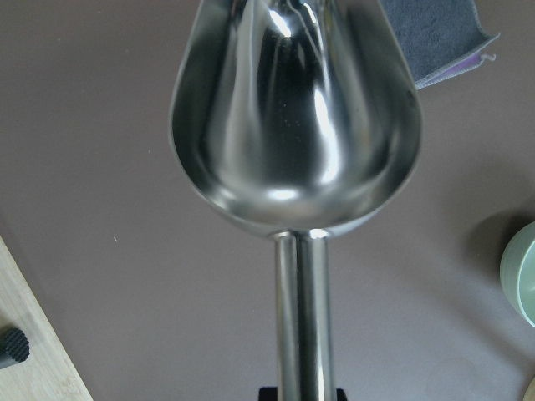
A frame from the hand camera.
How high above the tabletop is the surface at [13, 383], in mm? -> It's 17 mm up.
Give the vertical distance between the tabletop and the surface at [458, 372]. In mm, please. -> It's 0 mm up.
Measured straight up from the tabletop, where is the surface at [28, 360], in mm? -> It's 16 mm up.
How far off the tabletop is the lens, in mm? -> It's 389 mm up.
